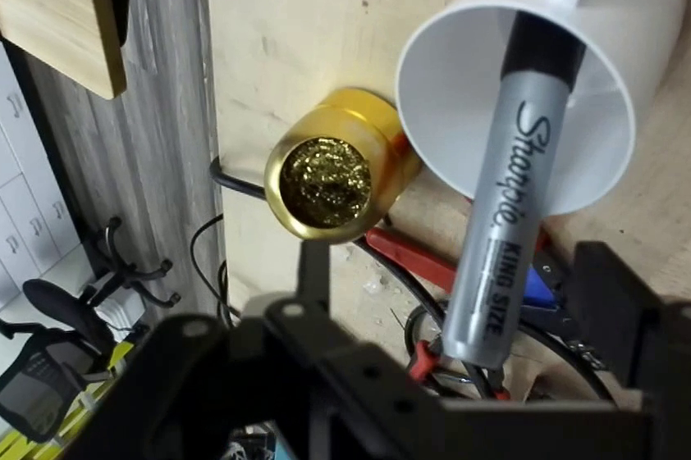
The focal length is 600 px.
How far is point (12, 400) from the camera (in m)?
3.59
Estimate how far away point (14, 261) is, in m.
3.58
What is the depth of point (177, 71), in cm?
222.1
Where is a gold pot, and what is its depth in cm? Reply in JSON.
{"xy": [341, 162], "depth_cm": 29.5}
